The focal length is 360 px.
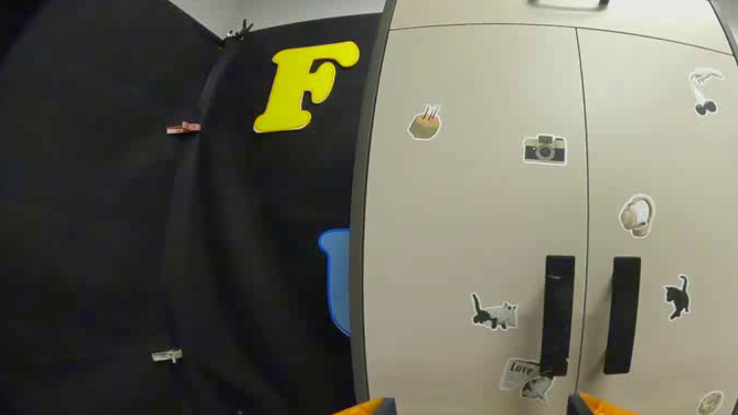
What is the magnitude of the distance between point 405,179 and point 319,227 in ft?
1.642

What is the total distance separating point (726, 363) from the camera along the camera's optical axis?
0.199 m

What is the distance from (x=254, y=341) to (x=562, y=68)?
3.208 ft

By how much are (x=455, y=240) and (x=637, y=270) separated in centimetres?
19.4

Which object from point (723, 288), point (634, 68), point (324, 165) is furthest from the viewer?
point (324, 165)

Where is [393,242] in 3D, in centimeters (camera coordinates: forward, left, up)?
(39.5, -2.7, -4.4)

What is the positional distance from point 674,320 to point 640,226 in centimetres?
13.0

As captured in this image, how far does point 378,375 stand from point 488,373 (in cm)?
13.3

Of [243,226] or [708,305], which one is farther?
[243,226]

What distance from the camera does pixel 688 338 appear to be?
0.773 feet

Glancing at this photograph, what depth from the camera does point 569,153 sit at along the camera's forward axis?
0.335m

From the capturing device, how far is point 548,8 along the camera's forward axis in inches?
14.61

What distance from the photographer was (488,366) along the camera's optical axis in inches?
13.36

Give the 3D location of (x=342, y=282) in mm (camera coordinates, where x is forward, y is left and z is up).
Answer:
(821, 68, -196)

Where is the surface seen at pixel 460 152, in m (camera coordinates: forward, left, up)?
(0.381, -0.100, 0.070)

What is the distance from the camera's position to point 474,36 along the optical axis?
1.307 ft

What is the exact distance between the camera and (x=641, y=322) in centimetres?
27.7

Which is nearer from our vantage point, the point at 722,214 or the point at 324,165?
the point at 722,214

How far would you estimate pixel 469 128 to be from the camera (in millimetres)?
381

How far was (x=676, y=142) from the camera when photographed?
0.926 ft

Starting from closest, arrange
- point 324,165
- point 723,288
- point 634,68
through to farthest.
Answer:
1. point 723,288
2. point 634,68
3. point 324,165

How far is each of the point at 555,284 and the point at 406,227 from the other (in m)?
0.175
